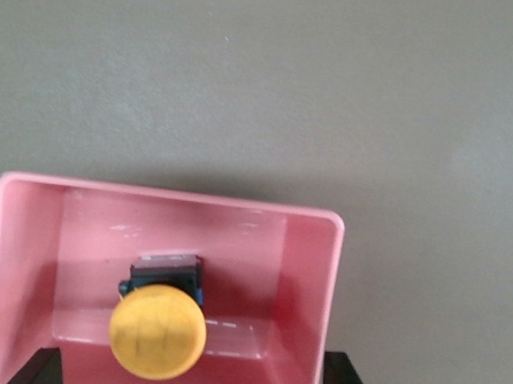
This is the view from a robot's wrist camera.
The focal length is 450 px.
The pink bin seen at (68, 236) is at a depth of 250 mm.
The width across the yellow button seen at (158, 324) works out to 38 mm.
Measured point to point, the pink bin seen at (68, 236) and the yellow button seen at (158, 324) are 99 mm apart.
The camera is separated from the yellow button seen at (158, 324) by 178 mm.
